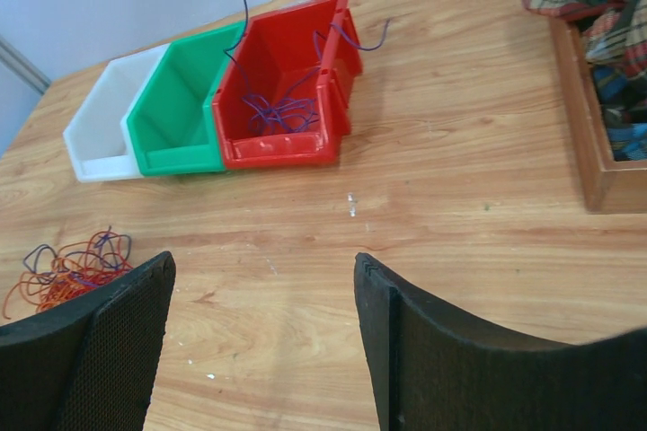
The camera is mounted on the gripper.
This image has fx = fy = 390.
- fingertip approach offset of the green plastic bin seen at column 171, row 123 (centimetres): 32
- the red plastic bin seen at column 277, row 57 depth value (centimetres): 47
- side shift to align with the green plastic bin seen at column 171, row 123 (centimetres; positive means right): -13
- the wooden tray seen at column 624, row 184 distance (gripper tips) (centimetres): 23
